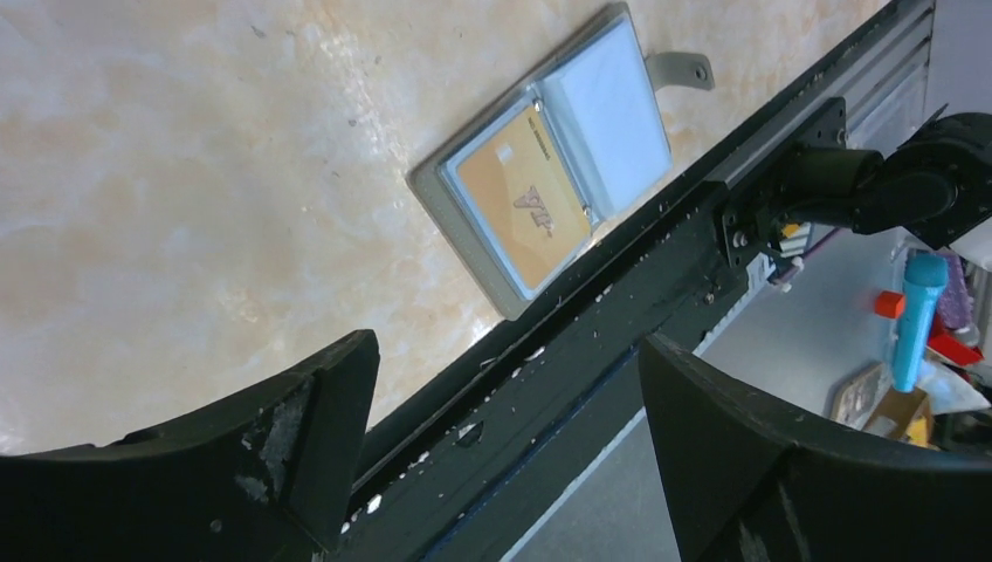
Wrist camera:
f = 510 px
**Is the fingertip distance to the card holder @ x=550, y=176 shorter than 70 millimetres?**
No.

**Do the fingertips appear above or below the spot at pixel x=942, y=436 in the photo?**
Above.

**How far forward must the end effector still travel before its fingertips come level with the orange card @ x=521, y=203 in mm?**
120 millimetres.

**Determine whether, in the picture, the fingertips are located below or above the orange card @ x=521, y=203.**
Below.

